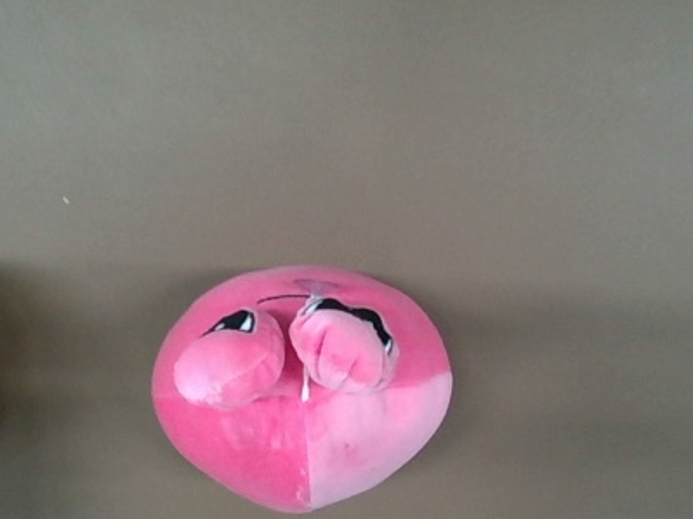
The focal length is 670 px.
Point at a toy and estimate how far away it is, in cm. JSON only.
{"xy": [301, 381], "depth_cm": 35.2}
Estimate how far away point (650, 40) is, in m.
0.44
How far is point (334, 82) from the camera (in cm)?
44.6
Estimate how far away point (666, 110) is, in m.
0.45
